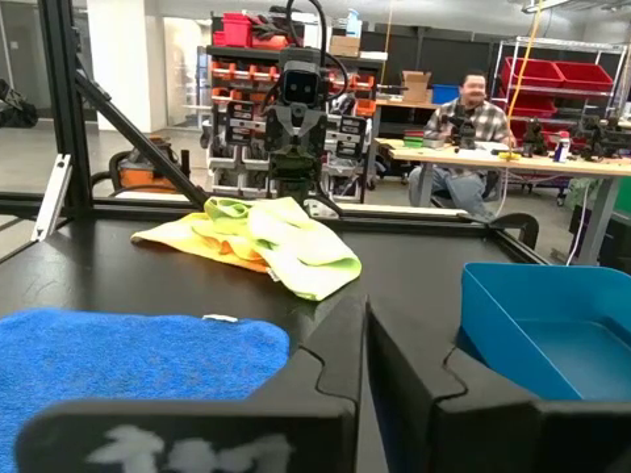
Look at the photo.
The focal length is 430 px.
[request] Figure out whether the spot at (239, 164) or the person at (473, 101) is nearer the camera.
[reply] the spot at (239, 164)
